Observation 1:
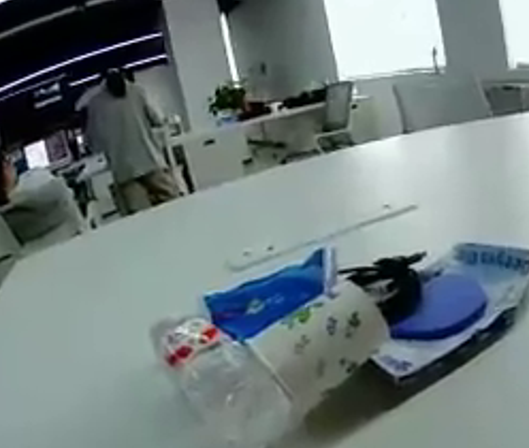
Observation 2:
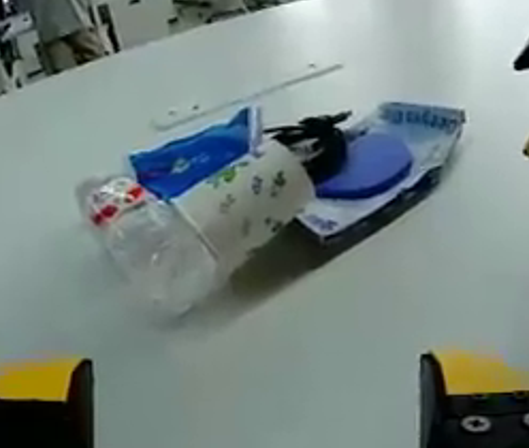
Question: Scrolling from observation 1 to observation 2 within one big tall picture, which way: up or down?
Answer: Down

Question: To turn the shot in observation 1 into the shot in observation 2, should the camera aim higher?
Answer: No

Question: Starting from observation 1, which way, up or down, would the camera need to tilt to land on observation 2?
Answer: Down

